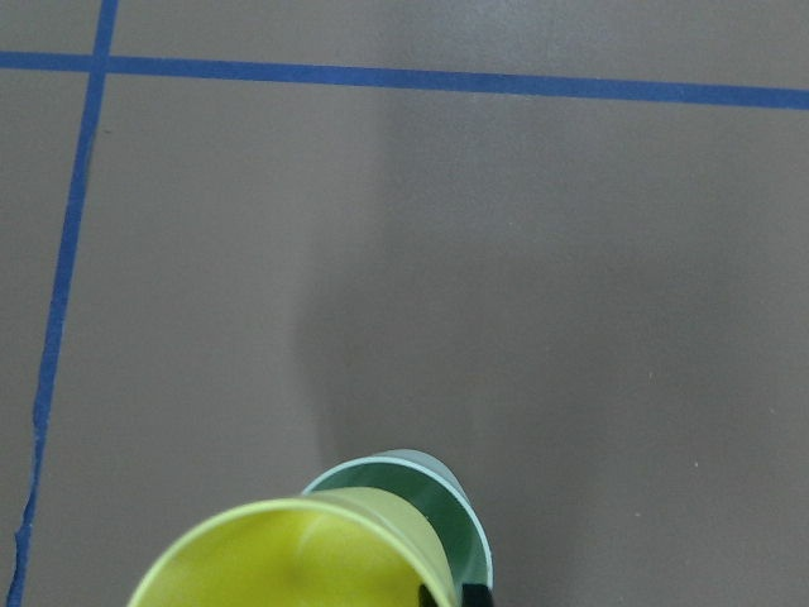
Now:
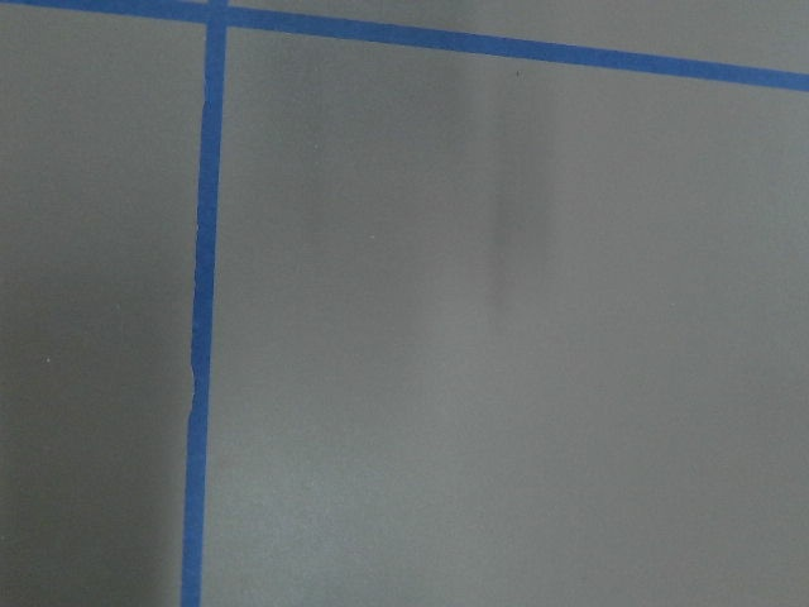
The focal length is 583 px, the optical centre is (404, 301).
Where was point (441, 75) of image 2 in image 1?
out of view
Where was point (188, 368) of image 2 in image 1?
out of view
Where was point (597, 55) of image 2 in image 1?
out of view
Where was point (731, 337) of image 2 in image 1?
out of view
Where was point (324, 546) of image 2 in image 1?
out of view
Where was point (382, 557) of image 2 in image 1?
out of view
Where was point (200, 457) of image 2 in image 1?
out of view
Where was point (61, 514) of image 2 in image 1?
out of view
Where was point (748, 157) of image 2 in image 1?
out of view
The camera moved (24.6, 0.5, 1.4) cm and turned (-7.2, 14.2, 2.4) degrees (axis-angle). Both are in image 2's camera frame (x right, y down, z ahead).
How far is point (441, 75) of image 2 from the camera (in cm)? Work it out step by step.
Same point in image 1: out of view, so can't triangulate
Estimated depth ≈ 31.9 cm
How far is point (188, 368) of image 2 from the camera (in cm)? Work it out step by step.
Same point in image 1: out of view, so can't triangulate
Estimated depth ≈ 30.6 cm
